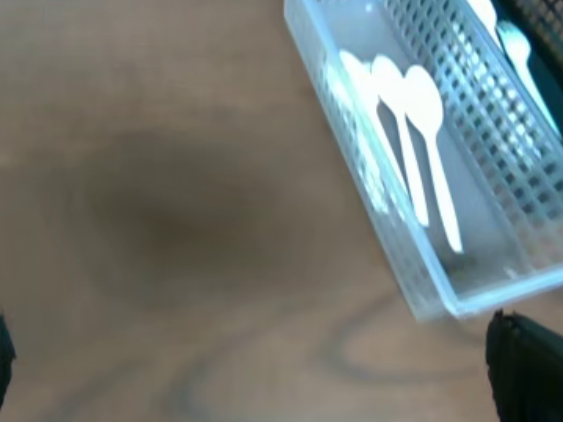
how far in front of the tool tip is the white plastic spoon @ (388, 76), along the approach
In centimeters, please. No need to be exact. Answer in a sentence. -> Measured along the approach axis, the fingertips are short of the white plastic spoon @ (388, 76) by 39 centimeters.
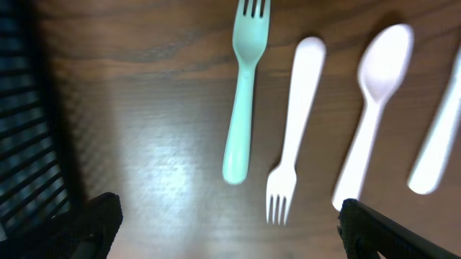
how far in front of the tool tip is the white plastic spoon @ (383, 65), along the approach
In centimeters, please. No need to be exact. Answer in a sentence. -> Measured along the approach axis, the fingertips are short of the white plastic spoon @ (383, 65) by 10 centimeters.
